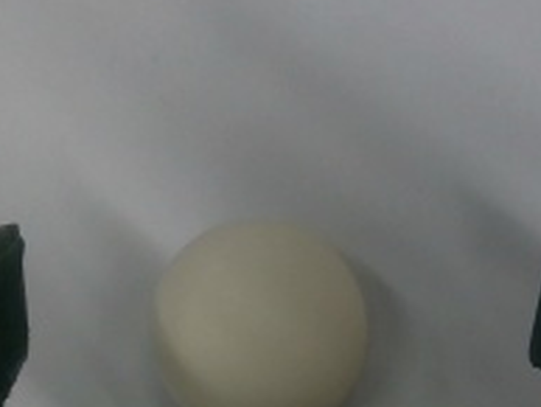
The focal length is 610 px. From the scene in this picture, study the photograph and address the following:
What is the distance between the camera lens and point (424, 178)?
0.147 m

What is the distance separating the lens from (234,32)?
0.507 ft

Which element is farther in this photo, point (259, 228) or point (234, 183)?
point (234, 183)

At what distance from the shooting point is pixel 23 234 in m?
0.137

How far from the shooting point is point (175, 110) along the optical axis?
0.148 metres

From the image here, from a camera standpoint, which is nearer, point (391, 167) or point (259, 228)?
point (259, 228)

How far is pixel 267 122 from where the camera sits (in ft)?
0.487

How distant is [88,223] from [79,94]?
0.033m

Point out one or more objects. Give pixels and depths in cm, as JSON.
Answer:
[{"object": "small cream round ball", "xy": [262, 327], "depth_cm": 10.3}]

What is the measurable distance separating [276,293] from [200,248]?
16mm

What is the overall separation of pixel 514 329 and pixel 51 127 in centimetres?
11.6

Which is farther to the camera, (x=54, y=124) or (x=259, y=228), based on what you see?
(x=54, y=124)

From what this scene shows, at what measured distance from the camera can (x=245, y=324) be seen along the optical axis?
10.3 cm

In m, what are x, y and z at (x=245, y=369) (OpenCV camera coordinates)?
(-0.004, 0.028, 0.103)

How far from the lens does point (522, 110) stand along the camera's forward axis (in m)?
0.153

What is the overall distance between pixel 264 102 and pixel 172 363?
0.070 metres

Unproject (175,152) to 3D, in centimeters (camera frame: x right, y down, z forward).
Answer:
(-2.3, -1.2, 14.5)

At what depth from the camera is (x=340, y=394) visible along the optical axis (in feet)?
0.353
